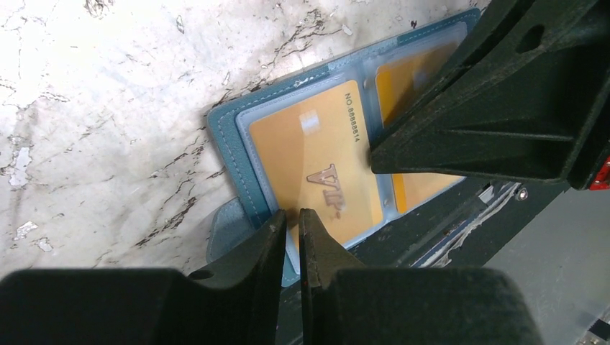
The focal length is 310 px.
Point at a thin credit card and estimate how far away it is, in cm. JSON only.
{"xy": [310, 138], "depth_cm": 14.2}
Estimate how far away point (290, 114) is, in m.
0.13
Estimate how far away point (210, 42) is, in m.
0.12
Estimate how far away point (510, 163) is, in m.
0.14
